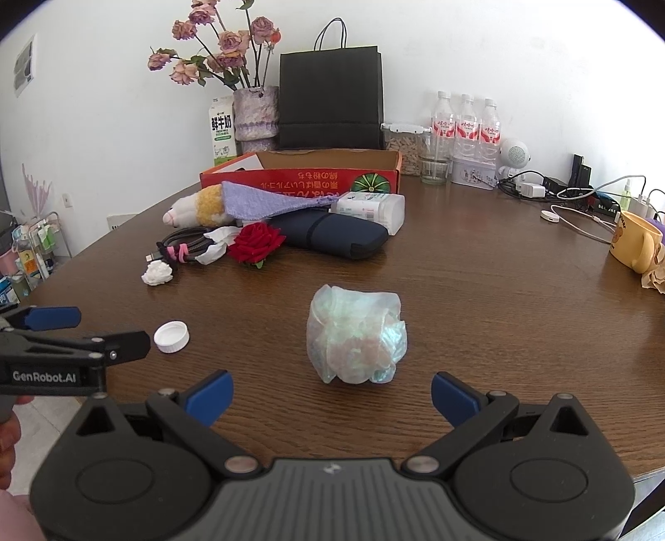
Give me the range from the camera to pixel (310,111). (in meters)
0.656 m
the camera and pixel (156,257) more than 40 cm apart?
no
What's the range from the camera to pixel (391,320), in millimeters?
168 mm
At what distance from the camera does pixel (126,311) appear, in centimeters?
27.1 cm
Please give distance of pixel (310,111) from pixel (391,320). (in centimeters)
68.6 cm
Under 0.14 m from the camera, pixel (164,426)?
yes
